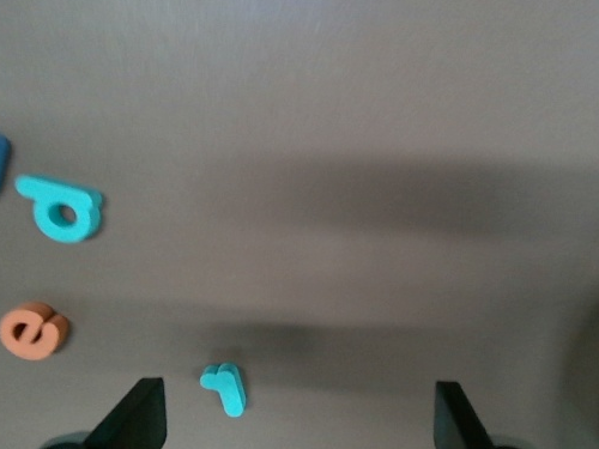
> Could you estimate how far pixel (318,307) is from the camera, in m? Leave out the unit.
0.212
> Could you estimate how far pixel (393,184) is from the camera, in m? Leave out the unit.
0.194
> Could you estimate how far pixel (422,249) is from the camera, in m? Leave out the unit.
0.201
